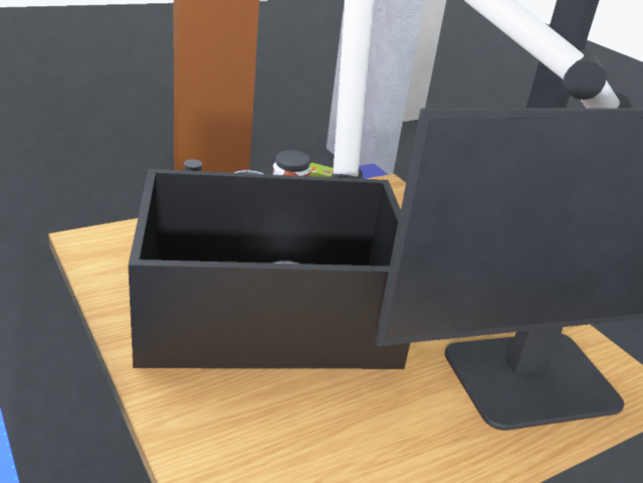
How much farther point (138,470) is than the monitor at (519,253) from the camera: 84.7 centimetres.
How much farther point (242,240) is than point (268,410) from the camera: 24.0 centimetres.
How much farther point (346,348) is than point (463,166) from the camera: 20.1 centimetres.
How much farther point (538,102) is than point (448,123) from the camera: 142.7 centimetres.
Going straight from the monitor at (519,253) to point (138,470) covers 122.6 centimetres.
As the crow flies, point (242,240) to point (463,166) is 48.2 centimetres.
